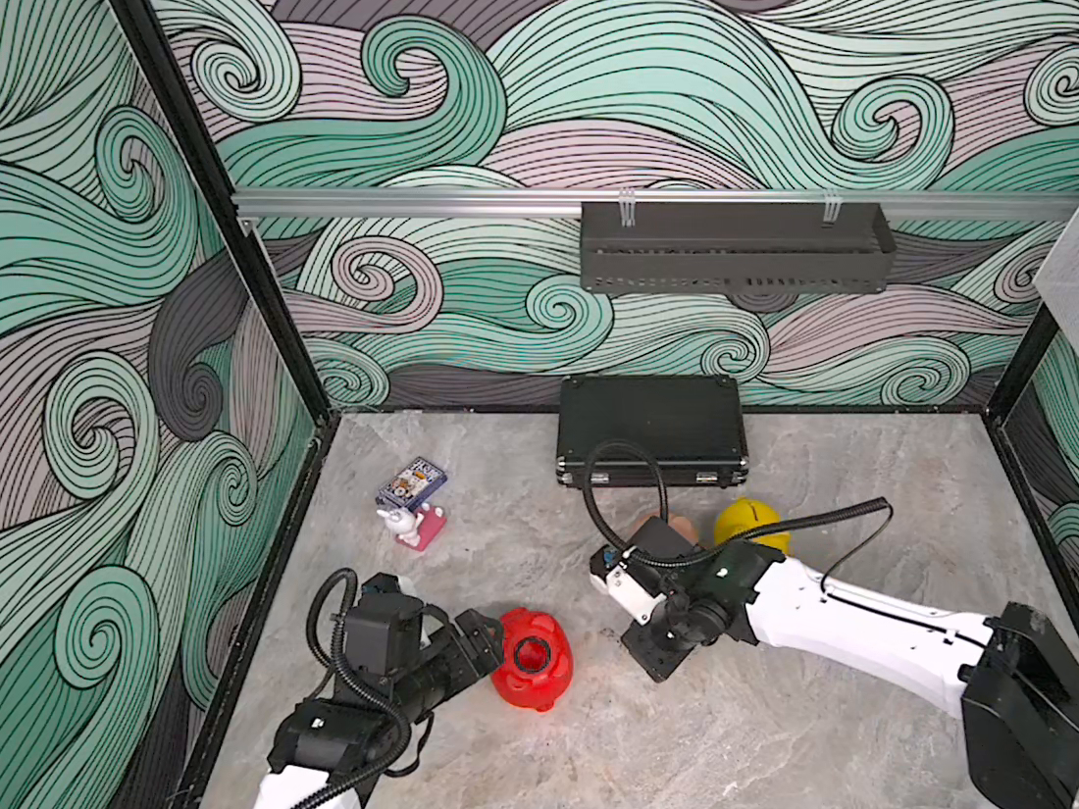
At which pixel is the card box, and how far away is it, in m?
(420, 479), 1.122 m
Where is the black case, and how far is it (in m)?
(645, 430), 1.145 m
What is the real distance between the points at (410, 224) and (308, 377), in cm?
35.0
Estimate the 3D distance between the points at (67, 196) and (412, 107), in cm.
38.9
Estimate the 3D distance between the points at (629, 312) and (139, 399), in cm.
66.2
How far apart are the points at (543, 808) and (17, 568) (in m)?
0.579
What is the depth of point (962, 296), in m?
1.117
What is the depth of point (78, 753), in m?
0.731
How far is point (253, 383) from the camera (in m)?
1.070
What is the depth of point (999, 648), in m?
0.509
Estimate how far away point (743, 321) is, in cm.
116.9
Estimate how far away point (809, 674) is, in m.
0.930
